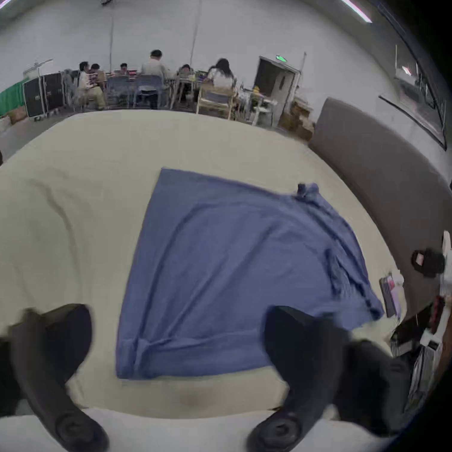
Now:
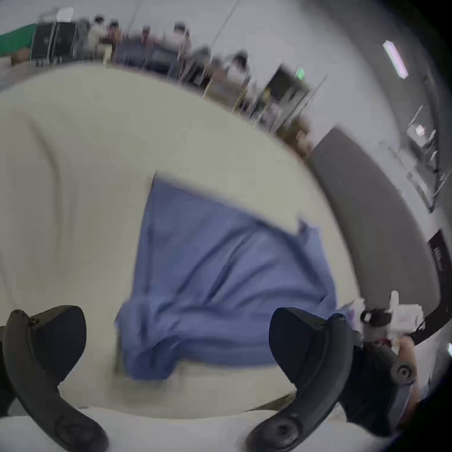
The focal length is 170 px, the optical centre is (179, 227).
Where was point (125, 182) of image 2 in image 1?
[124, 216]
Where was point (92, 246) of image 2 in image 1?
[100, 275]
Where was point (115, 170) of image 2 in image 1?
[113, 207]
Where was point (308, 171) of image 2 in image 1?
[316, 152]
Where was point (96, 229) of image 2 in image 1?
[102, 261]
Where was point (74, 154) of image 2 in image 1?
[78, 201]
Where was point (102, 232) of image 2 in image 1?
[108, 262]
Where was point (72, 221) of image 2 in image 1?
[83, 258]
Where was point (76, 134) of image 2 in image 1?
[77, 183]
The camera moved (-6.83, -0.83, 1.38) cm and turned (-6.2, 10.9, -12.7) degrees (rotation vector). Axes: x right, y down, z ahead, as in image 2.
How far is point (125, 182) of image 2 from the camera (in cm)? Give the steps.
Match in image 1: (124, 216)
Lens distortion: small
With the camera's turn undone = (124, 216) rotated by (6.2, -10.9, 12.7) degrees = (91, 179)
Disparity in x = 91 - 125 = -34 px
Pixels from centre = 91 - 179 = -88 px
Depth = (focal length * move right - pixels from centre * move ahead) / disparity = (170 * (-6.83) - (-88) * 1.38) / (-34) = (-1161.1 - (-121.44)) / (-34) = -1039.66 / (-34) = 30.6 cm
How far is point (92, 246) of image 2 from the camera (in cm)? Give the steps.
Match in image 1: (100, 275)
Lens distortion: too large to triangulate
Estimated depth ≈ 22.3 cm
